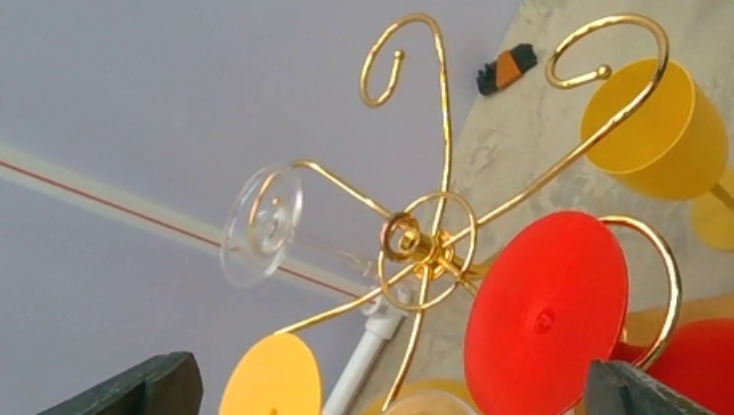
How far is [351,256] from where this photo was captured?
2.525 feet

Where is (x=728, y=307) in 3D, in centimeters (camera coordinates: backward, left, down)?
(-48.4, -26.9, 7.4)

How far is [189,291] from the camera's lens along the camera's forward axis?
689 millimetres

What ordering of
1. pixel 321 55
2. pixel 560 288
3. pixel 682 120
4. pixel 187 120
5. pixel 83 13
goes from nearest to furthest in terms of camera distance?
pixel 560 288
pixel 682 120
pixel 83 13
pixel 187 120
pixel 321 55

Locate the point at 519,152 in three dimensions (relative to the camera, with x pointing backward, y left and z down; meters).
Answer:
(-0.738, -0.166, -0.059)

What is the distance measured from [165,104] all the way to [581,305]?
0.518 m

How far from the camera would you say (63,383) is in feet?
2.114

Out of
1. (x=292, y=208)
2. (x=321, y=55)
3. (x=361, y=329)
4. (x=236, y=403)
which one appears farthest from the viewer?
(x=361, y=329)

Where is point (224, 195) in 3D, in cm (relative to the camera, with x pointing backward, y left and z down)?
(-69.2, 13.9, -1.1)

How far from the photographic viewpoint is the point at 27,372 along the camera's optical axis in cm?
62.7

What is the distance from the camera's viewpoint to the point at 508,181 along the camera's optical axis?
733 mm

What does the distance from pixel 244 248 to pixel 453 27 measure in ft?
1.661

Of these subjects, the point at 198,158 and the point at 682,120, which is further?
the point at 198,158

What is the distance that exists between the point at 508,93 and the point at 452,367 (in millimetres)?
320

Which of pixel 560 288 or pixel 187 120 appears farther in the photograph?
pixel 187 120

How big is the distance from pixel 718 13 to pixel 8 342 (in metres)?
0.699

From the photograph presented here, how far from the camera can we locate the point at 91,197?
1.974 ft

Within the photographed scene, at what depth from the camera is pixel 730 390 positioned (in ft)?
0.742

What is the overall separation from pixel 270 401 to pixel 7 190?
1.273 feet

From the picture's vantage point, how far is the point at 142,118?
2.088ft

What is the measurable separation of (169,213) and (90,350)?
151mm

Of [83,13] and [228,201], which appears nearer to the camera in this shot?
[83,13]

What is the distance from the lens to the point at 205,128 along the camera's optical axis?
2.190 feet
